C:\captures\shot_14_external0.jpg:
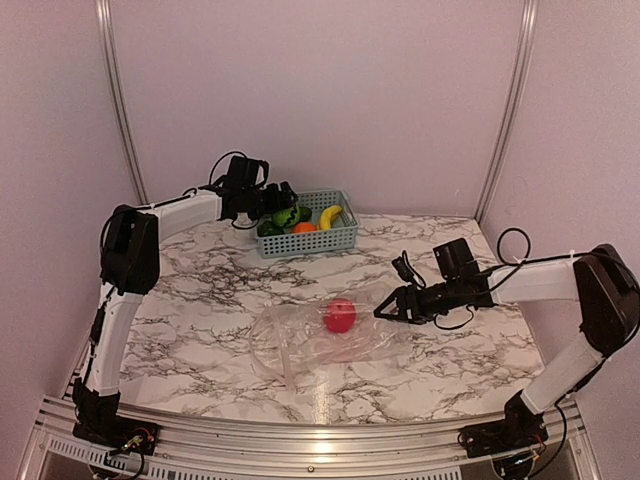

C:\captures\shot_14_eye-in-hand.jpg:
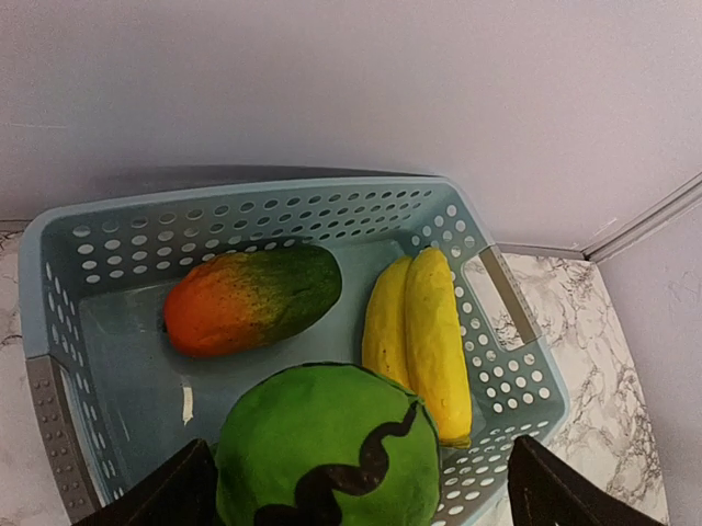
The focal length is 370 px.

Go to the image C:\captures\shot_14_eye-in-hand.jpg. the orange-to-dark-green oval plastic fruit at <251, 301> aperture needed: 55 mm
